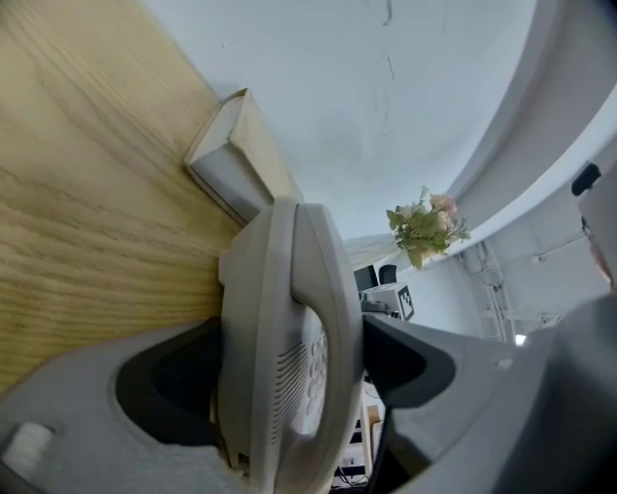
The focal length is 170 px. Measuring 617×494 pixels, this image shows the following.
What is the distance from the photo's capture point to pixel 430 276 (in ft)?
8.972

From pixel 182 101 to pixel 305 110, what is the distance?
0.576 feet

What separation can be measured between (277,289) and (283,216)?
1.34 inches

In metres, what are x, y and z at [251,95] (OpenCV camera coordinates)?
(-0.070, -0.192, 0.167)

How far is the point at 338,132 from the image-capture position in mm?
267

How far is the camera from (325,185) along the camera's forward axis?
402 millimetres

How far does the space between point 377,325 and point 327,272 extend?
0.102 ft

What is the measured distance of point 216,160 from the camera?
0.315 feet

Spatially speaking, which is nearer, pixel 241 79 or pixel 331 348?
pixel 331 348

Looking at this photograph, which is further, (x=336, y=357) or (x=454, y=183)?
(x=454, y=183)

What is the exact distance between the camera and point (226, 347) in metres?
0.075

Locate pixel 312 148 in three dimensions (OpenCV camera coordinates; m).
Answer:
(0.009, -0.182, 0.289)

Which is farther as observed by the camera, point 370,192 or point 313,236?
point 370,192

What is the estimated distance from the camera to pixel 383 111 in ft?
0.780

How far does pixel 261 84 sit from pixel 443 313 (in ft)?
12.042

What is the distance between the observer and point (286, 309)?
72 millimetres

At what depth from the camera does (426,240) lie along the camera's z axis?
12.69 inches

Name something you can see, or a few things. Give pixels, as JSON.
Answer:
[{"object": "telephone", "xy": [288, 333]}]
